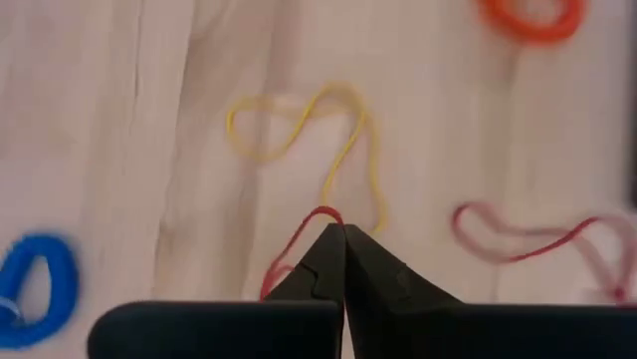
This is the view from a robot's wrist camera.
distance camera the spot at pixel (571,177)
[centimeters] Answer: 18
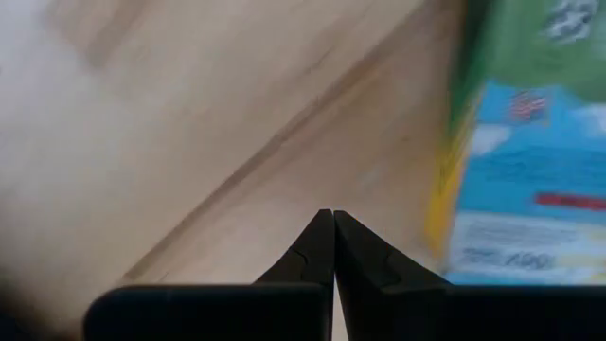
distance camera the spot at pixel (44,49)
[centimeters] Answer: 12
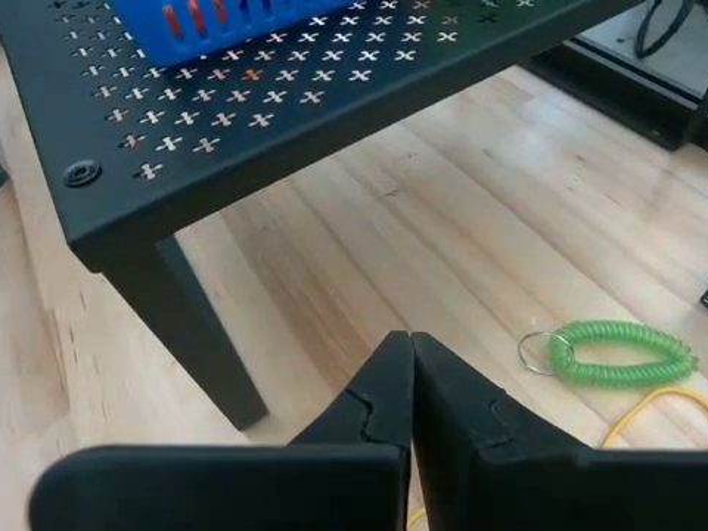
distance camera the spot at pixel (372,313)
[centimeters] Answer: 25
